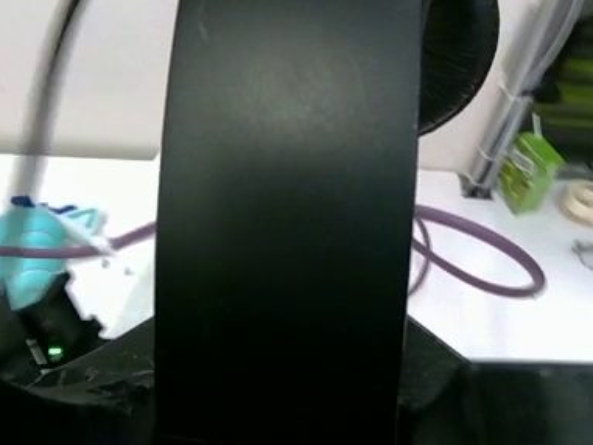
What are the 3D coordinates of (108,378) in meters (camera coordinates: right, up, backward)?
(-0.022, -0.018, -0.074)

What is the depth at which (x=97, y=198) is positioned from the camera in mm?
850

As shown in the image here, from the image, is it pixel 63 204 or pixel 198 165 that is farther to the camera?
pixel 63 204

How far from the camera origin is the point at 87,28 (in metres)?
0.754

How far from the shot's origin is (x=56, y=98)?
83.6 cm

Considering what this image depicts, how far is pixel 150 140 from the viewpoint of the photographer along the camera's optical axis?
898mm

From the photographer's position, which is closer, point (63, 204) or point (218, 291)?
point (218, 291)

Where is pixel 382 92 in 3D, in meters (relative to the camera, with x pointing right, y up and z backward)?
(0.008, 0.013, -0.059)

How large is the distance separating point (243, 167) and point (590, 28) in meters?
3.437

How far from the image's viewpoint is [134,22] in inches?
29.41

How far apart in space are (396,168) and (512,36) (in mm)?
772

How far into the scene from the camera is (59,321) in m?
0.415

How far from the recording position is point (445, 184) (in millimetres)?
924

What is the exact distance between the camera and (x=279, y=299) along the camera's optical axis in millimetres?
60

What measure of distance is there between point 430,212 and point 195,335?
33.48 inches

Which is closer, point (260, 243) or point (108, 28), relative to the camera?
point (260, 243)

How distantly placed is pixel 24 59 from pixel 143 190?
0.745ft
